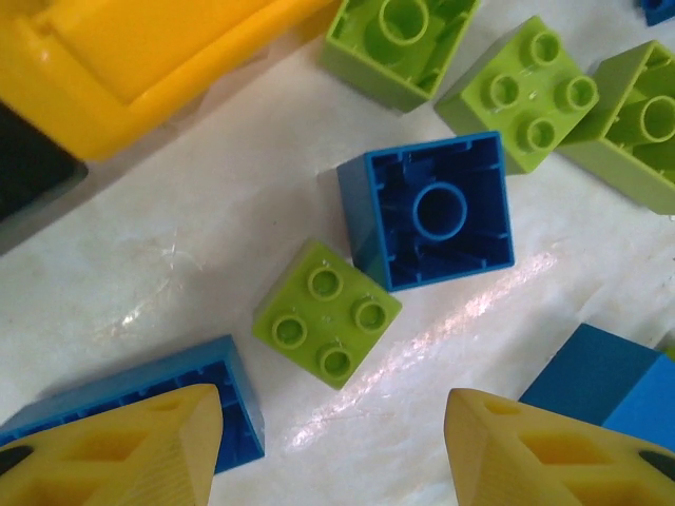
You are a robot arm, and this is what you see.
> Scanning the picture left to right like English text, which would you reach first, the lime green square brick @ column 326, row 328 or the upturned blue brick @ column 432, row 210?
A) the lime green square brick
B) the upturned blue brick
A)
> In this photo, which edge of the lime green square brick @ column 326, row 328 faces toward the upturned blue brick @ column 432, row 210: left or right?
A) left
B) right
B)
